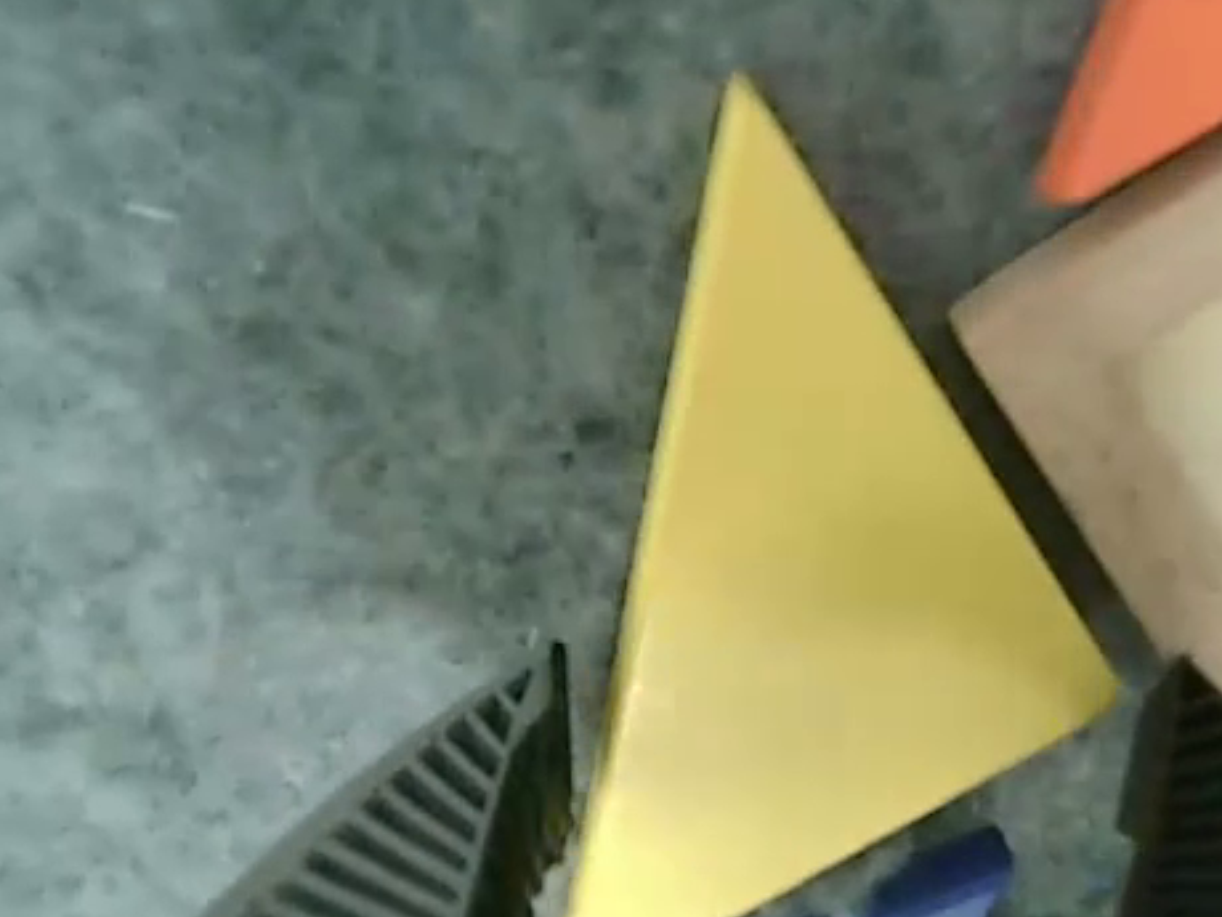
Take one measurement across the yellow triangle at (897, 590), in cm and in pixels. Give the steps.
Actual size ≈ 4.5 cm
Edge pixels: (641, 541), (1081, 625)
Apparent size = √((1081 - 641)² + (625 - 541)²) = 448 px
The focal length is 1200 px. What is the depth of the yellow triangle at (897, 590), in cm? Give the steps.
Depth = focal length · actual size / apparent size = 1200 · 4.5 / 448 = 12.1 cm
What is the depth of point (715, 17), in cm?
10.1
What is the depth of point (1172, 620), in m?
0.121
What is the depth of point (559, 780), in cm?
11.8
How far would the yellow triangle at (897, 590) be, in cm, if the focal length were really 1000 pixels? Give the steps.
Depth = focal length · actual size / apparent size = 1000 · 4.5 / 448 = 10.0 cm
